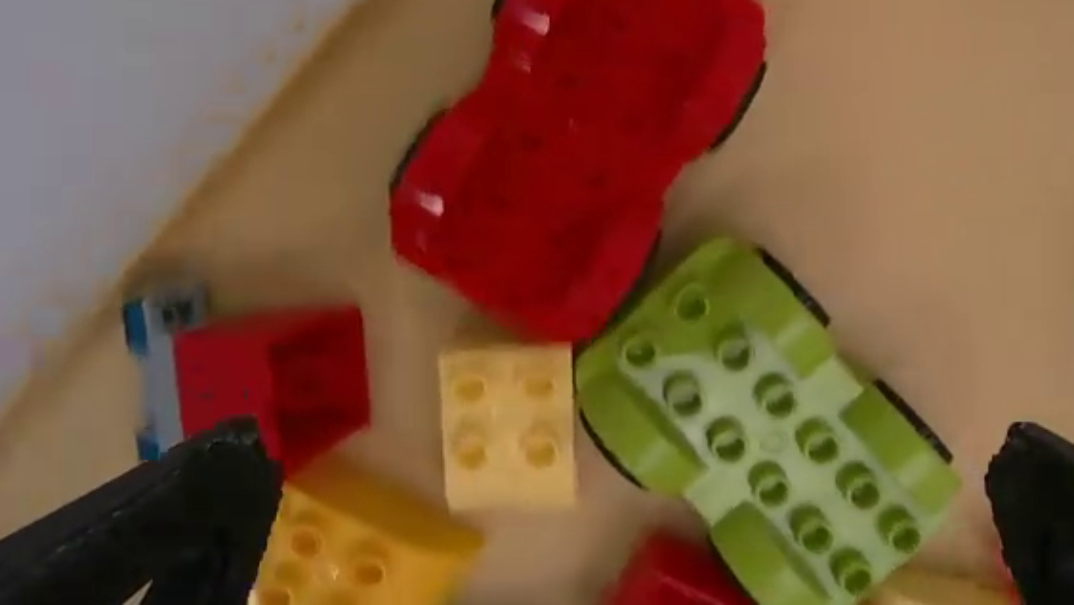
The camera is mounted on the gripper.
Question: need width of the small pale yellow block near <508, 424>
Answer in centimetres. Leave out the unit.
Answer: 3.3

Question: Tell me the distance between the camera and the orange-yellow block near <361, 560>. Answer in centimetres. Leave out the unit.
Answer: 18.4

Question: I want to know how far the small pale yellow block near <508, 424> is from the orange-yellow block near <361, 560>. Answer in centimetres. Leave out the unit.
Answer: 5.0

